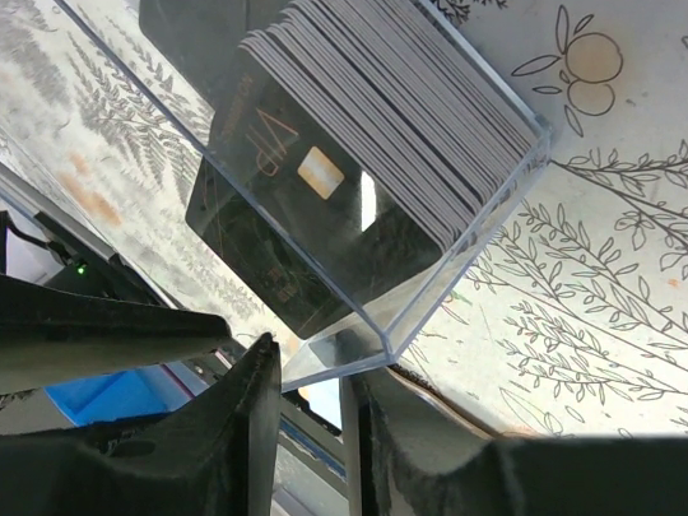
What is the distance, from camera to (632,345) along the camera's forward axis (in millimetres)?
144

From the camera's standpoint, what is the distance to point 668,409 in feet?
0.494

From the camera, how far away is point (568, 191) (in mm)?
126

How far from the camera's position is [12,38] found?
0.928 ft

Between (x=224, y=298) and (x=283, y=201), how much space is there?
228 millimetres

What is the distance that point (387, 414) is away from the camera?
0.087 m

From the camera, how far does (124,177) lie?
0.311 metres

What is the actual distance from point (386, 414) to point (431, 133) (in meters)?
0.055

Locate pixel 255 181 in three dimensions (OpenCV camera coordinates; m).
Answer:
(-0.020, -0.017, 0.122)

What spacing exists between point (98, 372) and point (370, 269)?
0.075m

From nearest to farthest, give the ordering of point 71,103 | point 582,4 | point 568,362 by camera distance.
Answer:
1. point 582,4
2. point 568,362
3. point 71,103

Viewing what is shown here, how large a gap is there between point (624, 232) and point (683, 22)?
4.6 cm

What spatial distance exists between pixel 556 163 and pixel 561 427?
0.348ft

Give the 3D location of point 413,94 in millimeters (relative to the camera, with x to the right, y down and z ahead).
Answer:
(13, -32, 111)

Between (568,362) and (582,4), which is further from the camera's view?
(568,362)

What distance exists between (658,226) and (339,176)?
0.067 metres

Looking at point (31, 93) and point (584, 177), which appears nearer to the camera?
point (584, 177)

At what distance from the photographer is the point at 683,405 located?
0.146 m

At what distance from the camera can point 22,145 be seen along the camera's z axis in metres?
0.420

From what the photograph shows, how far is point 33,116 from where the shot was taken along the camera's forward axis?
35.0 centimetres

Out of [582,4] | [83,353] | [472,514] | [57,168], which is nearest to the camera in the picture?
[472,514]

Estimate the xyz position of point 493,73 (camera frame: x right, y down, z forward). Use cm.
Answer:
(3.1, -3.9, 11.8)

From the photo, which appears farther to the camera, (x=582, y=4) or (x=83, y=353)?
(x=83, y=353)
